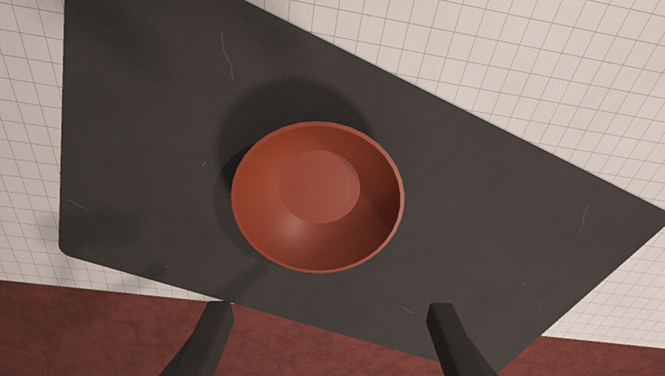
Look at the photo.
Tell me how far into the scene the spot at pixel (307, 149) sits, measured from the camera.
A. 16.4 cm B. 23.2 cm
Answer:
B. 23.2 cm
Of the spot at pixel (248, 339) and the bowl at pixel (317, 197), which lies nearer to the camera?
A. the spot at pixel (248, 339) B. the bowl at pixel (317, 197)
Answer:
B. the bowl at pixel (317, 197)
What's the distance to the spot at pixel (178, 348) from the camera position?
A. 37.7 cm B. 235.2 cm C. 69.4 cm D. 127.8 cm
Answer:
D. 127.8 cm
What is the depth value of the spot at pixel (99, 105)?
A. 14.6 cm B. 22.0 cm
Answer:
B. 22.0 cm
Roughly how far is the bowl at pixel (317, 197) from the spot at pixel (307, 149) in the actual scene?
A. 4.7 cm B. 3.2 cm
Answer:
A. 4.7 cm
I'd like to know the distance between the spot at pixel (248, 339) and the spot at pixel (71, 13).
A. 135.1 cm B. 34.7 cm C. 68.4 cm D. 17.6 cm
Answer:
A. 135.1 cm
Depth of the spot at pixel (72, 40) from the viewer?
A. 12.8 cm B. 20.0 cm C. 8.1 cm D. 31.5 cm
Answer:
B. 20.0 cm
